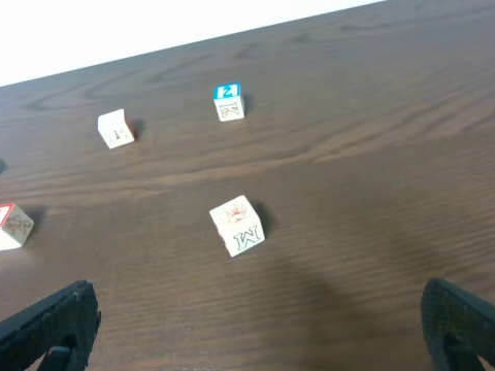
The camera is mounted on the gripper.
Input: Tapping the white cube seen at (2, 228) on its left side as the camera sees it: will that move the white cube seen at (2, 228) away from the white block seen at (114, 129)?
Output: no
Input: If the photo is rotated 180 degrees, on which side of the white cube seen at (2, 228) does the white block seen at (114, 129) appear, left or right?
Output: left
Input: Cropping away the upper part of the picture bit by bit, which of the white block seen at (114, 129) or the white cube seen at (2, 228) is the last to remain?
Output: the white cube
